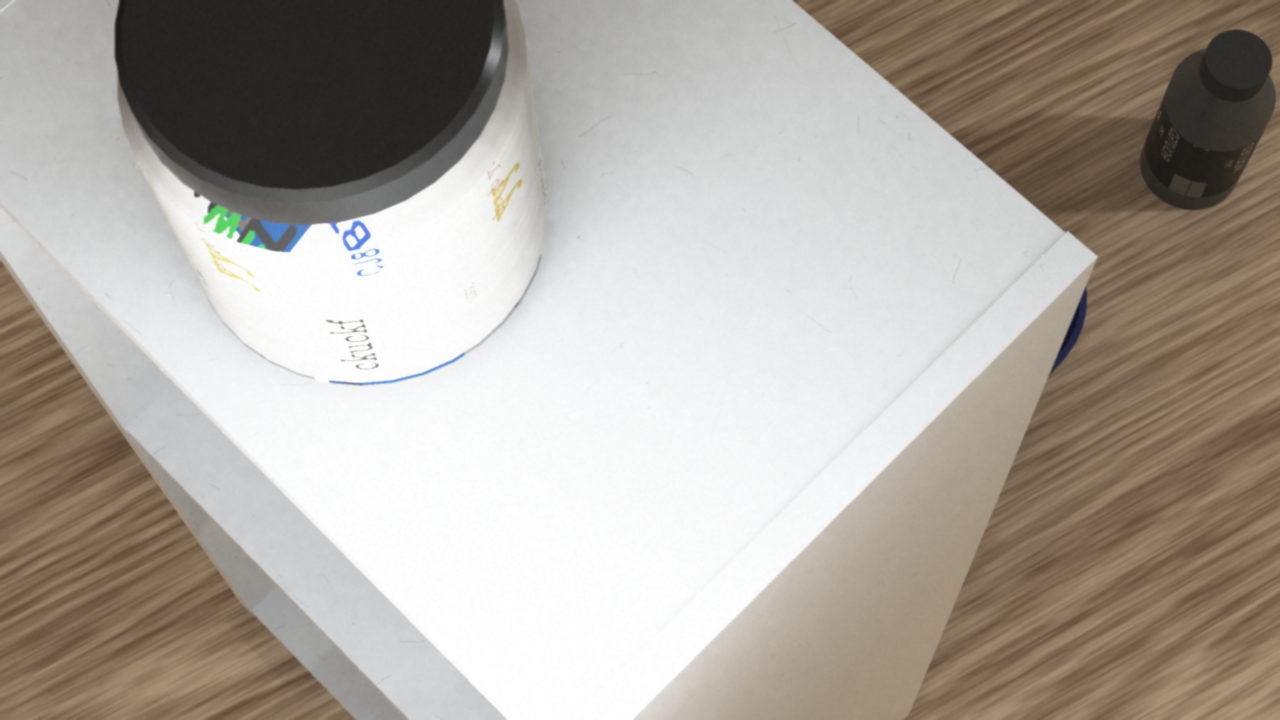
(1) hey which is further back, point (98,320) or the bottle @ (1209,121)
Answer in JSON.
Solution: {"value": "bottle @ (1209,121)"}
(2) Less than 670 millimeters between the lens and point (342,675)? Answer in JSON.
Solution: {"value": false}
(3) Of point (968,587) and point (81,107), which one is farther from the camera? Answer in JSON.
Solution: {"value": "point (968,587)"}
(4) Estimate the distance that separates point (81,107) and the bottle @ (1209,121). [mm] Answer in JSON.
Solution: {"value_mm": 626}
(5) how far away is point (1161,115) from the camera in this shot
[mm] Answer in JSON.
Solution: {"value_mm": 1099}
